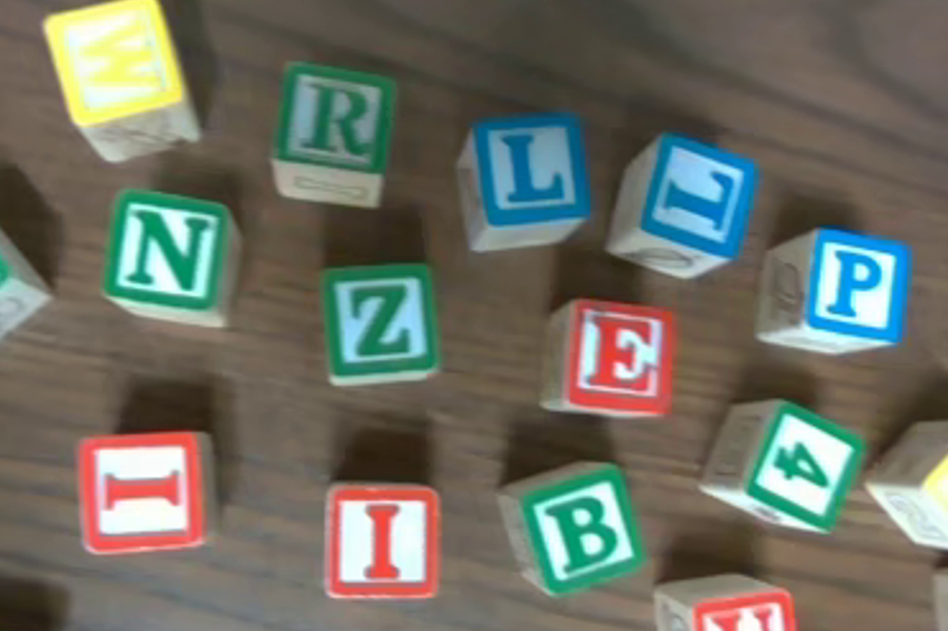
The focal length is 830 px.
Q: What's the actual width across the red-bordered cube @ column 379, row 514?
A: Just about 0.030 metres.
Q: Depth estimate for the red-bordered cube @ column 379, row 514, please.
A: 0.225 metres, roughly.
